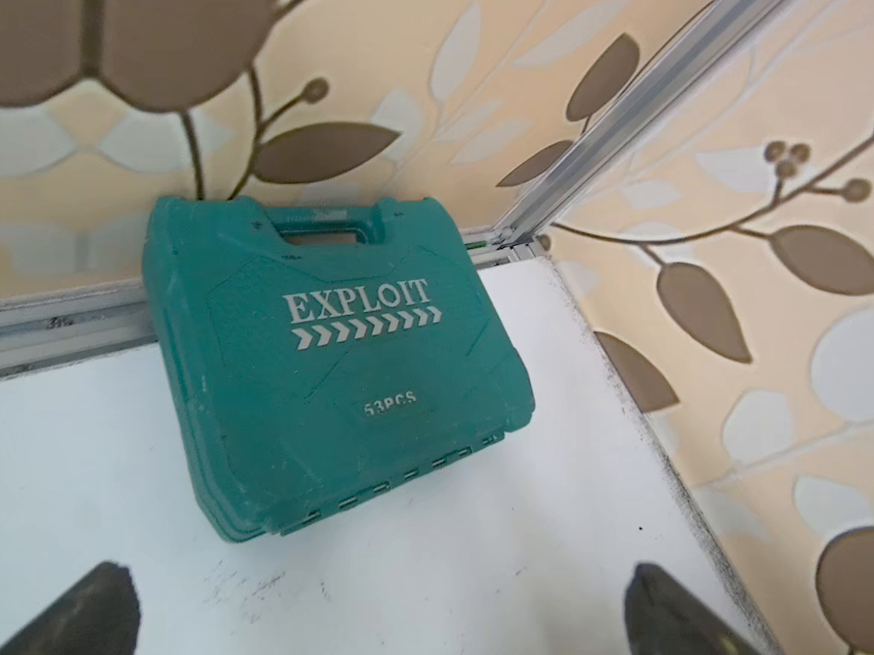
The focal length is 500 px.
[INFO] the teal tool case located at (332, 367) fingertip range: 204 millimetres.
